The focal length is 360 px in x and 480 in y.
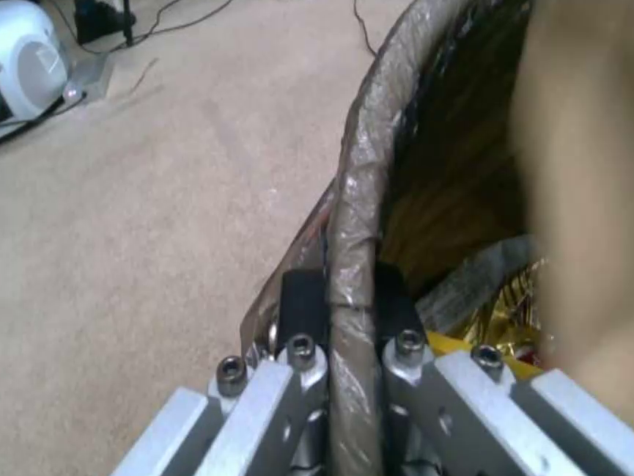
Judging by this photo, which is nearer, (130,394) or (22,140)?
(130,394)

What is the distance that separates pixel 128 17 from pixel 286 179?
3.745 feet

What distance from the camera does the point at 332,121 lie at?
1003 mm

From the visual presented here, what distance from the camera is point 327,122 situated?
3.283 ft

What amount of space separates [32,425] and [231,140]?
659 mm

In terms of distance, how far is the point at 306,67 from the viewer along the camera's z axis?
1201mm

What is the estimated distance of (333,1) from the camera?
152.8 cm

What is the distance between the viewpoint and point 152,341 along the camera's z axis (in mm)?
646

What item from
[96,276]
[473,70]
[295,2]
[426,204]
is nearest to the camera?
[473,70]

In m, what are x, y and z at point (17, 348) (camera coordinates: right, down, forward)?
(-0.579, 0.161, 0.661)

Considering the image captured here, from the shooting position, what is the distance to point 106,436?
551 millimetres

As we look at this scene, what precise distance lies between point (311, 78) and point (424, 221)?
1.008 meters

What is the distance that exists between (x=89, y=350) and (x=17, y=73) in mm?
846

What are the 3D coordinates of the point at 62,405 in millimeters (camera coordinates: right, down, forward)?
(-435, 215, 586)

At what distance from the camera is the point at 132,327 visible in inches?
26.27

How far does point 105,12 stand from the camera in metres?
1.543

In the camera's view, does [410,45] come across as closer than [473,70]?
Yes

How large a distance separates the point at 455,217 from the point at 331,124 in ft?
2.597

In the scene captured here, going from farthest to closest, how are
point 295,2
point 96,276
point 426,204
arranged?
point 295,2, point 96,276, point 426,204

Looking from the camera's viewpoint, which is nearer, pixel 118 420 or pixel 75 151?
pixel 118 420

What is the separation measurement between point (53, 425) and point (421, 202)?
66.1cm

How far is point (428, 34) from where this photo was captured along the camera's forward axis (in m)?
0.132

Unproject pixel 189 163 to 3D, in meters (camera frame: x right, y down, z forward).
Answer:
(-0.345, -0.151, 0.955)
